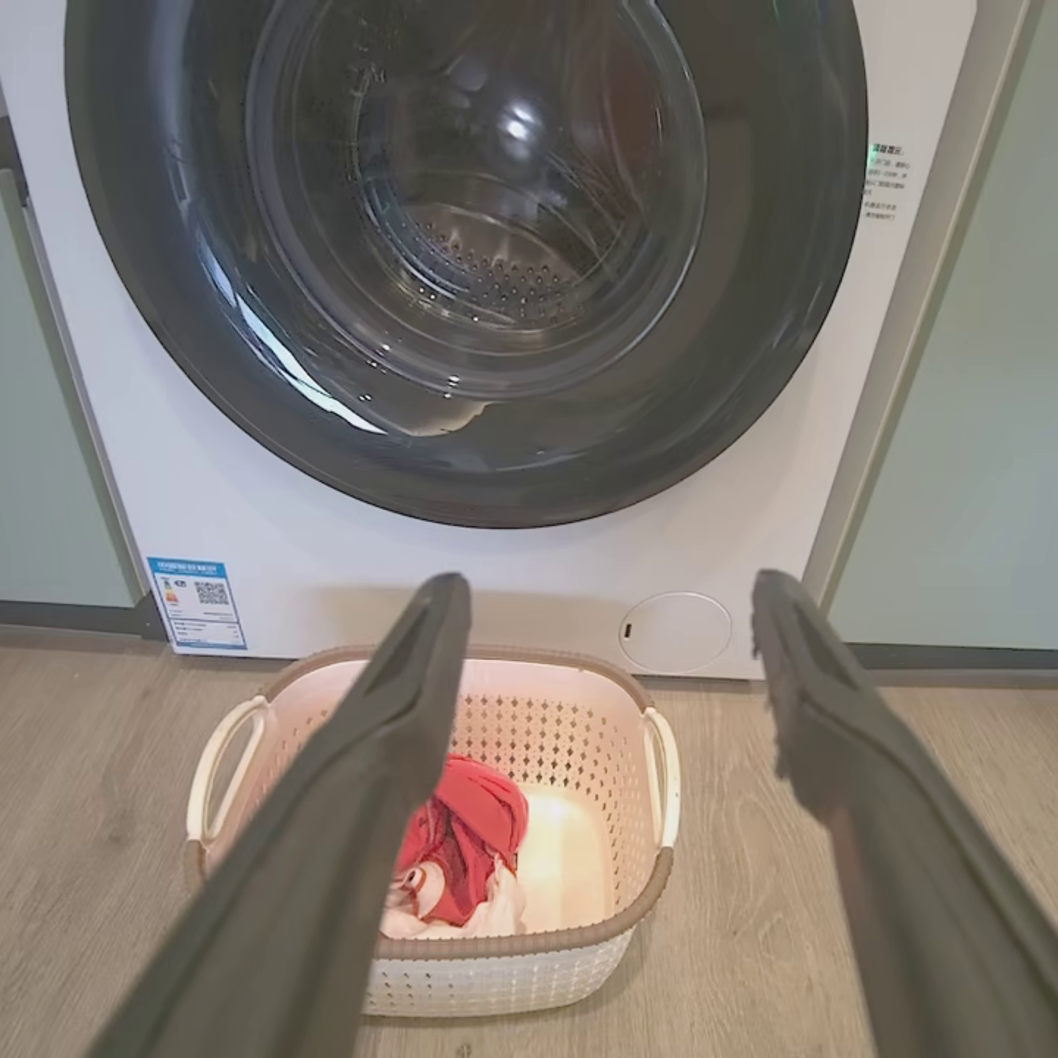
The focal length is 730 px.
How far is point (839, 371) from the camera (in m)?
0.559
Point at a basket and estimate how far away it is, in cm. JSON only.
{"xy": [560, 722], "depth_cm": 61.1}
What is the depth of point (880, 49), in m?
0.434
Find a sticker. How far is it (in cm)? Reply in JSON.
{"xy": [188, 582], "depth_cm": 65.5}
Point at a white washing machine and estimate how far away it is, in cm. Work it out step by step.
Pixel: (469, 240)
Opposite edges: (68, 338), (875, 338)
Size in pixels = 875 - 68 = 807 px
Actual size ≈ 59.5 cm
Distance from the camera = focal length * actual size / size in pixels = 730 * 59.5 / 807 = 53.8 cm
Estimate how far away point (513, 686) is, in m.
0.598
